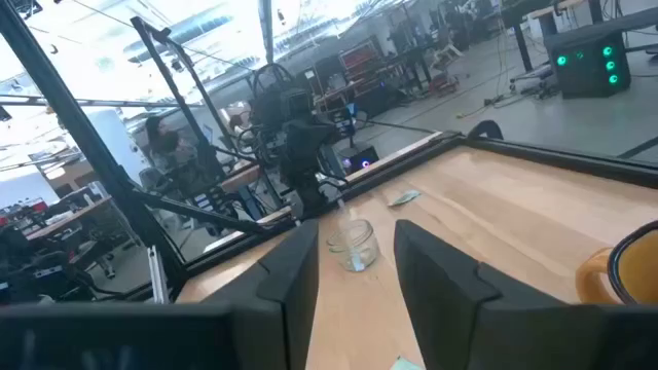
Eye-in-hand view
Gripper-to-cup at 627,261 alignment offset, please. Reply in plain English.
Move the gripper 163 mm to the right and 54 mm down.
